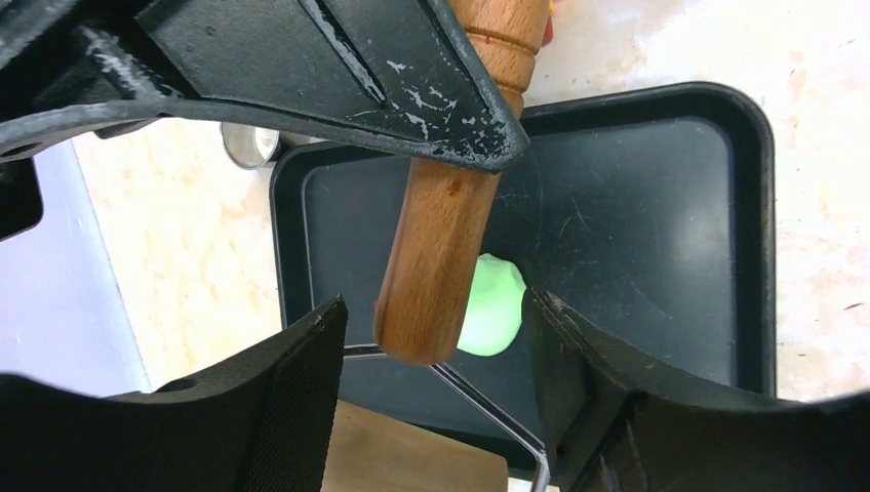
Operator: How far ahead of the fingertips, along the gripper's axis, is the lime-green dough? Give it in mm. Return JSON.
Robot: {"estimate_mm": 73}
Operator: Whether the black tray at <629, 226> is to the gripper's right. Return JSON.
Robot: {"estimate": true}
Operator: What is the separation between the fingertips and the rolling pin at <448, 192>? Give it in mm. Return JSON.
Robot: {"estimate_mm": 45}
